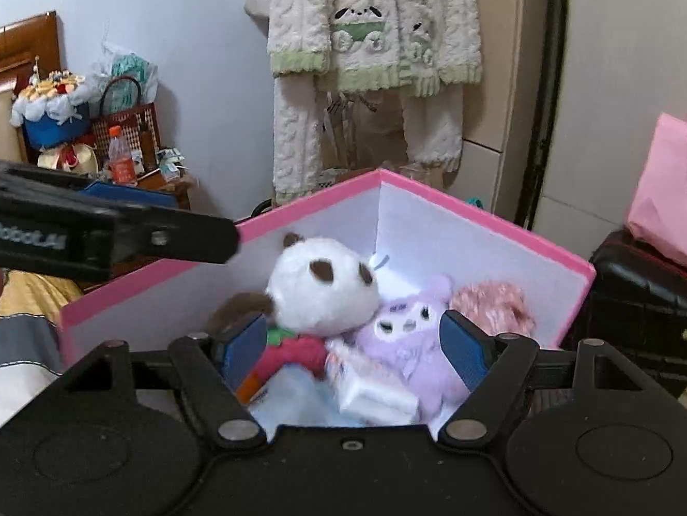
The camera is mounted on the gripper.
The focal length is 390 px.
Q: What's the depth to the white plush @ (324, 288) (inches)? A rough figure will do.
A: 10 inches
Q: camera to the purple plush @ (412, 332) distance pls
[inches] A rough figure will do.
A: 11 inches
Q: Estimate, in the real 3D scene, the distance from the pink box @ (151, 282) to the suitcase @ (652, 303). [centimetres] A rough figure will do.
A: 79 centimetres
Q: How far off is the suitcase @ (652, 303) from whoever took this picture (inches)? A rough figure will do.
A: 22 inches
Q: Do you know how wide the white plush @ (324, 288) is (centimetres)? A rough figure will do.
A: 8 centimetres
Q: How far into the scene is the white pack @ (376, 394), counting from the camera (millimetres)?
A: 194 millimetres
